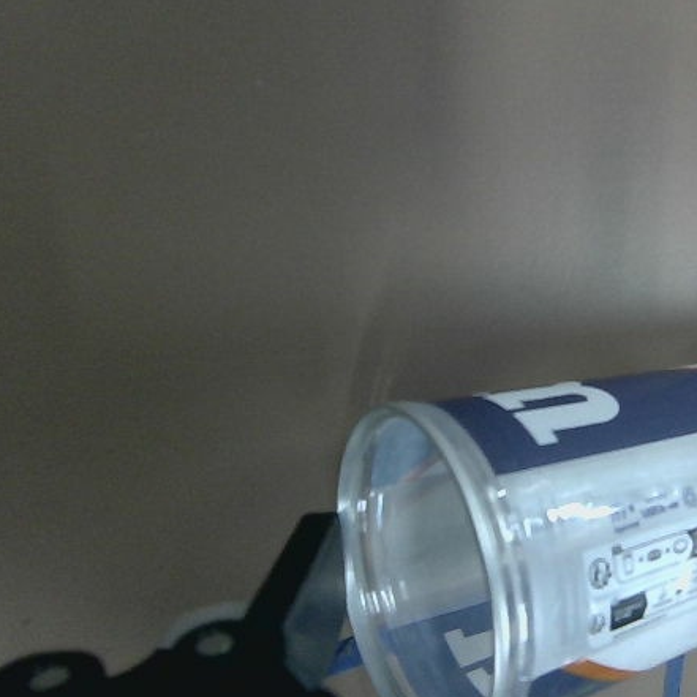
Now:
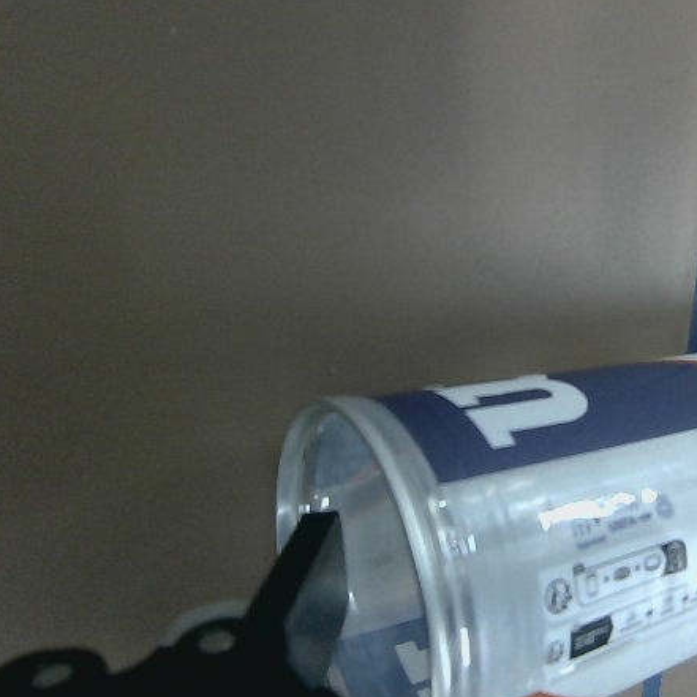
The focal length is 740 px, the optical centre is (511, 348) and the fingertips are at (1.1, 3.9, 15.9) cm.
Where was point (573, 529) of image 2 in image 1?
[611, 515]
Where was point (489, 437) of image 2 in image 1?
[535, 435]
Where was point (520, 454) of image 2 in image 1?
[563, 450]
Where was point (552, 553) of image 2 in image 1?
[594, 536]
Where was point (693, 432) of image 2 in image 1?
out of view
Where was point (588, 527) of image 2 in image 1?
[624, 513]
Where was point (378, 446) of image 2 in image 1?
[442, 444]
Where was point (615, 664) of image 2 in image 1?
[649, 637]
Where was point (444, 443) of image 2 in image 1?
[498, 441]
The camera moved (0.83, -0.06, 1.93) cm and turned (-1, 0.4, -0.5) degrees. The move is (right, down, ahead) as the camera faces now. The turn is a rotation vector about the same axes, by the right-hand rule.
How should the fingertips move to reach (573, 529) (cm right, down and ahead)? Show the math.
In image 1: (611, 515)
Lens distortion: small
Without the rotation = (611, 515) rotated by (1, -0.4, 0.5) degrees = (604, 502)
Disparity in x = 604 − 573 = 31 px
Pixels from centre = 604 − 511 = 93 px
Depth = (focal length × move right − pixels from centre × move ahead) ÷ disparity = (740 × 0.83 − 93 × 1.93) ÷ 31 = (614.2 − 179.49) ÷ 31 = 434.71 ÷ 31 = 14.0 cm
Right of the camera = (x − centre x) × depth ÷ focal length = (573 − 511) × 14.0 ÷ 740 = 1.2 cm
Down from the camera = (y − centre y) × depth ÷ focal length = (529 − 348) × 14.0 ÷ 740 = 3.4 cm
From the fingertips = (right, down, depth) − fingertips = (1.2, 3.4, 14.0) − (1.1, 3.9, 15.9) = (0.1, -0.5, -1.9) cm
Between the fingers? yes
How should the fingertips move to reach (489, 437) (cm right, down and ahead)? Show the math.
In image 1: (535, 435)
Lens distortion: small
Without the rotation = (535, 435) rotated by (1, -0.4, 0.5) degrees = (529, 422)
Disparity in x = 529 − 489 = 40 px
Pixels from centre = 529 − 511 = 18 px
Depth = (focal length × move right − pixels from centre × move ahead) ÷ disparity = (740 × 0.83 − 18 × 1.93) ÷ 40 = (614.2 − 34.74) ÷ 40 = 579.46 ÷ 40 = 14.5 cm
Right of the camera = (x − centre x) × depth ÷ focal length = (489 − 511) × 14.5 ÷ 740 = -0.4 cm
Down from the camera = (y − centre y) × depth ÷ focal length = (437 − 348) × 14.5 ÷ 740 = 1.7 cm
From the fingertips = (right, down, depth) − fingertips = (-0.4, 1.7, 14.5) − (1.1, 3.9, 15.9) = (-1.5, -2.2, -1.4) cm
Between the fingers? no
